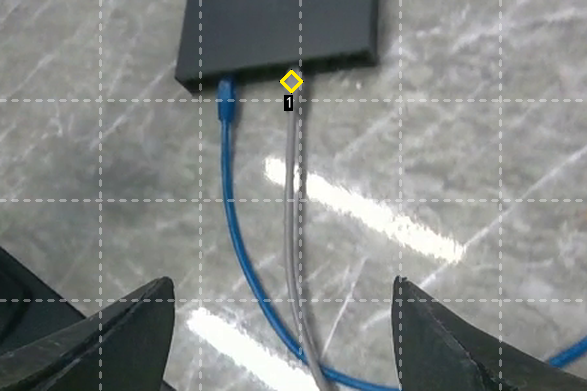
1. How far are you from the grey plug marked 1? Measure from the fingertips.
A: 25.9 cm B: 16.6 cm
A
